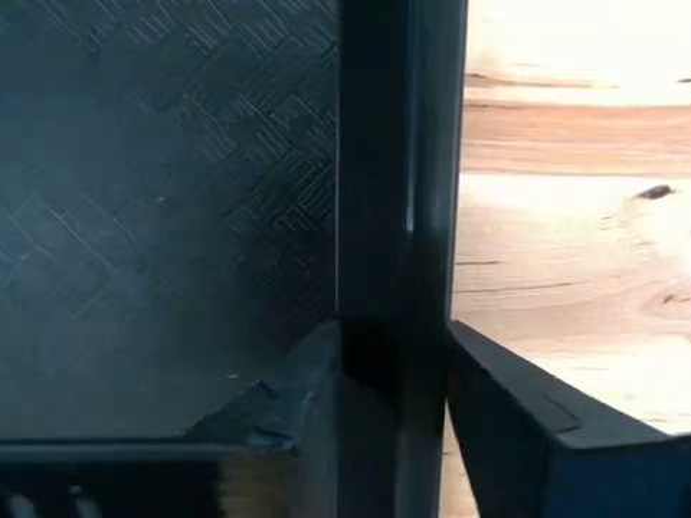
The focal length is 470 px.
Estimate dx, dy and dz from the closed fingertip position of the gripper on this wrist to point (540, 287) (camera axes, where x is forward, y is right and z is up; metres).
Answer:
(0.001, 0.034, 0.012)

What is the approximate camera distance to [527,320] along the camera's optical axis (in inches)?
4.39

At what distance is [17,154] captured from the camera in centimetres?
10.3

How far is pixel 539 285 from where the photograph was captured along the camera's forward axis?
0.110 meters

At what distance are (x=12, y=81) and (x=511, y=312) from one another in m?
0.123

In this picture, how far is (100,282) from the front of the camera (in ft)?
0.356

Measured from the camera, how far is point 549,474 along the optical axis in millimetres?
60

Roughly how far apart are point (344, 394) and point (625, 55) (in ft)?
0.309

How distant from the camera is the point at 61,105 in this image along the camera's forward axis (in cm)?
10.1

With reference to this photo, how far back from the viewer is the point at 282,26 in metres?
0.097

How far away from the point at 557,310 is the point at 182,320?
3.53 inches

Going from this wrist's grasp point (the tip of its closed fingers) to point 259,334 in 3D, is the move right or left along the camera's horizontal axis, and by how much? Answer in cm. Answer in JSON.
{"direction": "left", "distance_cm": 3.2}

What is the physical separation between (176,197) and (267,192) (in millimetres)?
20

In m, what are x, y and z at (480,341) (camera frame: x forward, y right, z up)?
(0.092, 0.027, -0.016)

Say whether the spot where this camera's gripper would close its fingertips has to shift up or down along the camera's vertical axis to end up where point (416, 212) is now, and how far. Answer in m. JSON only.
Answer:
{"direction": "up", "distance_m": 0.028}

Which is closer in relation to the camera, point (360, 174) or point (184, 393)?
point (360, 174)

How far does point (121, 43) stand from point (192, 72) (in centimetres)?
1.6

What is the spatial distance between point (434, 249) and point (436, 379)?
0.091 ft

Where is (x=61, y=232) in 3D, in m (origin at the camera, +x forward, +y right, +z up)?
(0.106, -0.065, 0.006)

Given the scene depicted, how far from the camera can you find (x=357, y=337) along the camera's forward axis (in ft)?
0.309

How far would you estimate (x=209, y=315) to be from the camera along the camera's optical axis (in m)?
0.109

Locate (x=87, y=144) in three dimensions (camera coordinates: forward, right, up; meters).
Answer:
(0.103, -0.057, 0.025)

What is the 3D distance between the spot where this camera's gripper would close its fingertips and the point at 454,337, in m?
0.017
